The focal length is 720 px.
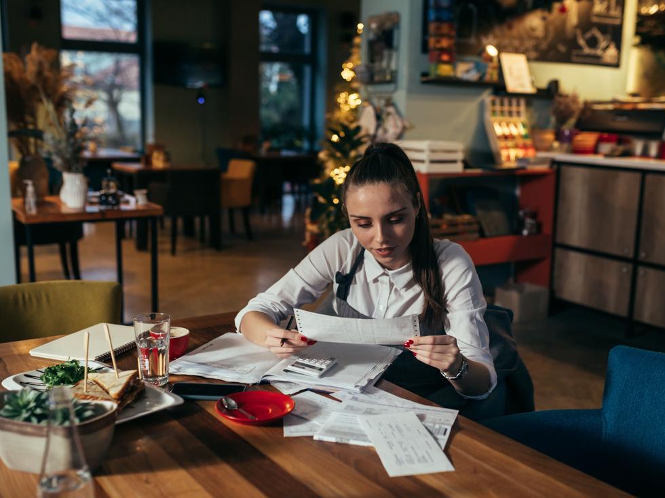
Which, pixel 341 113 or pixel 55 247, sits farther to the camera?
pixel 55 247

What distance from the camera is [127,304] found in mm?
5039

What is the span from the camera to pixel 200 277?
235 inches

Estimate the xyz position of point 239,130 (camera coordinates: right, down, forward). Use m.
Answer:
(-1.42, -1.80, 11.00)

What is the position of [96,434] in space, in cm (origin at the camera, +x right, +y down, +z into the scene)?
(-36, 29, 112)

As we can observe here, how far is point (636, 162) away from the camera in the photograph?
169 inches

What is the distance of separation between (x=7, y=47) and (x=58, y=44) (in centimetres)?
64

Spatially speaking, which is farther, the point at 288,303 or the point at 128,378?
the point at 288,303

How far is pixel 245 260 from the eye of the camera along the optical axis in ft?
21.9

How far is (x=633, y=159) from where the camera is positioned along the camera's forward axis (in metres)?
4.48

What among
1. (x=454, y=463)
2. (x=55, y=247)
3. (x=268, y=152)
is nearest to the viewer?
(x=454, y=463)

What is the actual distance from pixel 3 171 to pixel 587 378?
3133mm

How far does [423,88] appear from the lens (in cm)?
472

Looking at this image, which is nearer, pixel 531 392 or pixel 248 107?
pixel 531 392

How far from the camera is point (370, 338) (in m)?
1.54

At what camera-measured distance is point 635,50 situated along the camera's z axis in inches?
218

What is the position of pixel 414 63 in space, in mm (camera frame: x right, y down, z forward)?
(533, -1212, 4674)

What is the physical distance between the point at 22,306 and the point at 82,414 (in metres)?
1.17

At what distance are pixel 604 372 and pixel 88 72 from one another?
9121 millimetres

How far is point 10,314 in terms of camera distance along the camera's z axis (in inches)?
84.3

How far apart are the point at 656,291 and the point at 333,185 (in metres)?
2.08

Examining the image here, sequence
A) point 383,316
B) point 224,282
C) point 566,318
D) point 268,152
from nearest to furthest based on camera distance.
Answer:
point 383,316, point 566,318, point 224,282, point 268,152

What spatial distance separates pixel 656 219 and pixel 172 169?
15.0 ft
